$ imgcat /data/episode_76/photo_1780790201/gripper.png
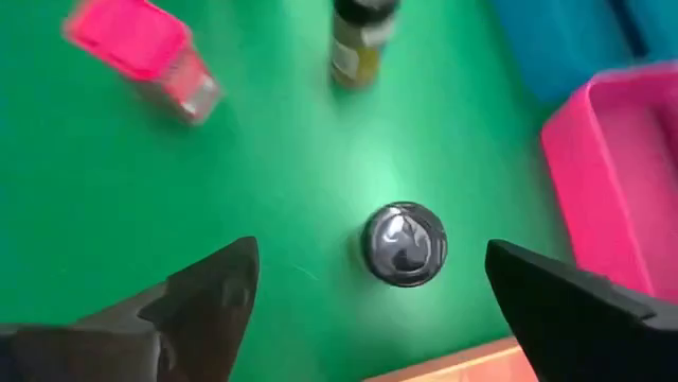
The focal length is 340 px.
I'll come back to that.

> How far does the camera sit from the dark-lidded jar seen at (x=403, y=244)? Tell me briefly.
The depth is 17.2 cm.
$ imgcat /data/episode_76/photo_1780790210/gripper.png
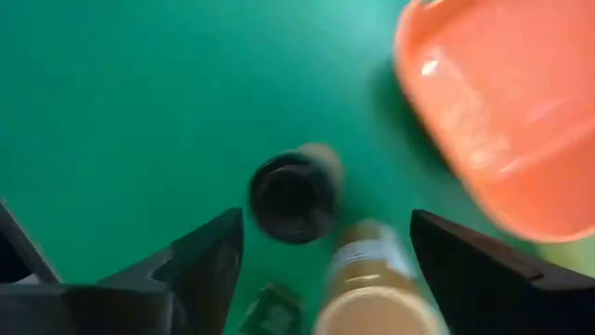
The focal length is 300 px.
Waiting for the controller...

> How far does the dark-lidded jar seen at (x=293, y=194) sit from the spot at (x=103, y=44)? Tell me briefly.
24.0 cm or so.
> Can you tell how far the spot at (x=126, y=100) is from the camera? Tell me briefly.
That's 26.3 cm.
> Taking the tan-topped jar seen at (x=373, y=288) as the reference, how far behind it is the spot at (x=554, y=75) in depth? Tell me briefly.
The spot at (x=554, y=75) sits 6.5 cm further back.
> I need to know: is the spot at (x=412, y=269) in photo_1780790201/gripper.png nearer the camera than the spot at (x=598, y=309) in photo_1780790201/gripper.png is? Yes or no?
No
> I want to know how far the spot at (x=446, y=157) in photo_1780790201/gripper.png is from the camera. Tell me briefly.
Its depth is about 29.9 cm.
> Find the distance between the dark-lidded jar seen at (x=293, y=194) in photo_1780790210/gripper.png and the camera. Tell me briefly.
I'd estimate 13.7 cm.
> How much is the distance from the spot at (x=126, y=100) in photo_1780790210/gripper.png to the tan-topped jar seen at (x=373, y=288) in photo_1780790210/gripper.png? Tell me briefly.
Roughly 25.1 cm in a straight line.
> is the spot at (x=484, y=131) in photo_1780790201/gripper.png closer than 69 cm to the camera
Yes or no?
Yes
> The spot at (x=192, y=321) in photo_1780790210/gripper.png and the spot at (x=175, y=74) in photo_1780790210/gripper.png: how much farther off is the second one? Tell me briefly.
Around 18.6 cm deeper.
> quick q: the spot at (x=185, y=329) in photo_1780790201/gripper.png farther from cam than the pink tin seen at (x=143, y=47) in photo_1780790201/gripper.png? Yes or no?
No
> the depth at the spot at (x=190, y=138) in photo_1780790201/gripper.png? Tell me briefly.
The depth is 29.0 cm.
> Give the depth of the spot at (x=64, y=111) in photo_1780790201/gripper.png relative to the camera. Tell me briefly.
I'd estimate 28.9 cm.
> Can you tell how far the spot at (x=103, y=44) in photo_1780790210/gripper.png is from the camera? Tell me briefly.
Approximately 26.0 cm.
